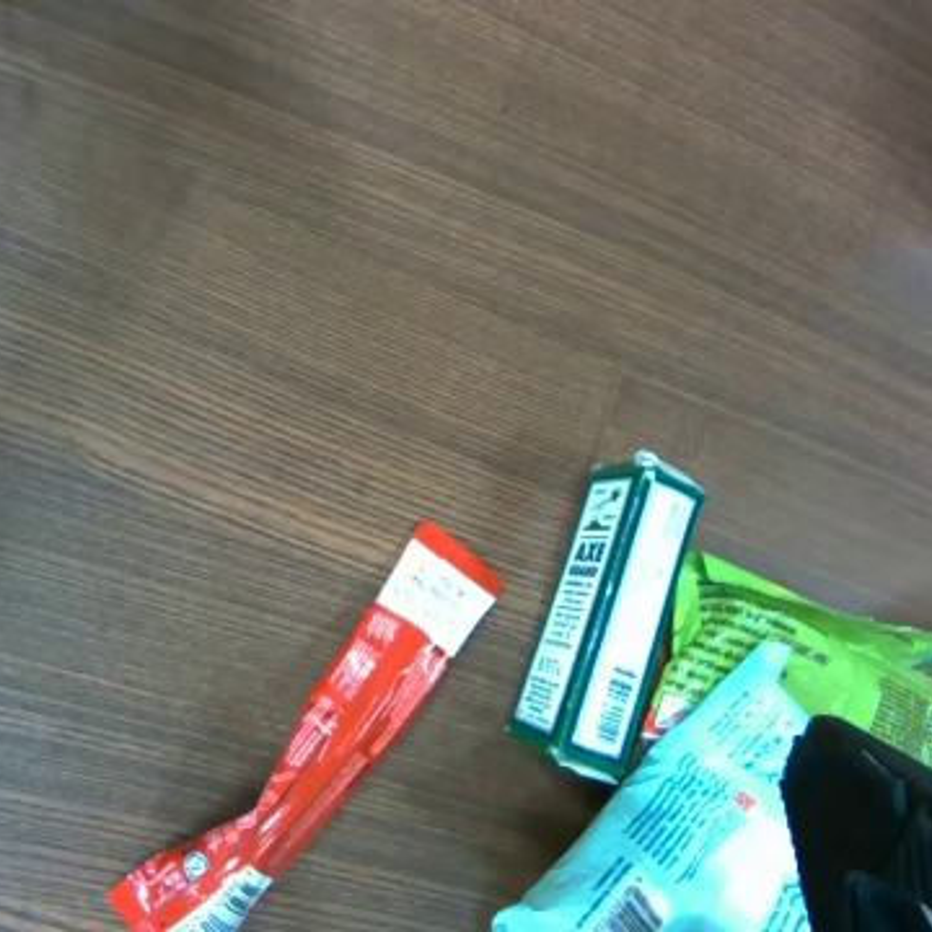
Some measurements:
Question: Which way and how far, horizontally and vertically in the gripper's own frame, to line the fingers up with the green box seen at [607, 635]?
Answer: right by 7.0 cm / down by 8.4 cm

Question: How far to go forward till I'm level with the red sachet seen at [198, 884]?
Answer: 9.0 cm

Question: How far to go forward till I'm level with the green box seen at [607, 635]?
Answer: 13.4 cm

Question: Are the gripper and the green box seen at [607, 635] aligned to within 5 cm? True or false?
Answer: false

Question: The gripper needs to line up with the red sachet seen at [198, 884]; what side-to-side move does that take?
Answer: left by 4.9 cm

